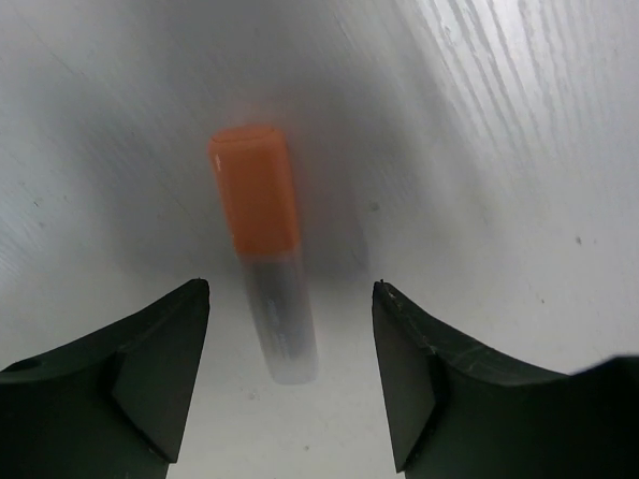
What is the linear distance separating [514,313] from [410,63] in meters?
0.111

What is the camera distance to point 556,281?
0.166 metres

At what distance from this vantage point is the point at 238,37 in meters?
0.120

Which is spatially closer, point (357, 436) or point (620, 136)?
point (620, 136)

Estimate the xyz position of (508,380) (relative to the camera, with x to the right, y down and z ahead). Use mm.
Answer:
(28, 21, 64)

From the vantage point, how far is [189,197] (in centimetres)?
15.0

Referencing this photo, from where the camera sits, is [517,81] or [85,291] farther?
[85,291]

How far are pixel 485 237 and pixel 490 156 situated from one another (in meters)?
0.032

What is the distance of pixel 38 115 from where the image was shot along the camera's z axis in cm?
13.5

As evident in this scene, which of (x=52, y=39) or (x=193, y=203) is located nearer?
(x=52, y=39)

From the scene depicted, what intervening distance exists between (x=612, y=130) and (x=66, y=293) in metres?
0.214

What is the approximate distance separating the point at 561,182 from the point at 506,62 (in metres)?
0.046

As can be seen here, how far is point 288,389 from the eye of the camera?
0.209 meters

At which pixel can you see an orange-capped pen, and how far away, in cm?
[258,201], 13.1 cm

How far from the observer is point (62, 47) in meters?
0.123

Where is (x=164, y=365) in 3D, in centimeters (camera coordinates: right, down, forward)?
(-3.9, 3.1, 10.3)

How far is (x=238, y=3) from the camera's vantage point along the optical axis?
116 millimetres

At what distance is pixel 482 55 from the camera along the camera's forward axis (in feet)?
0.398
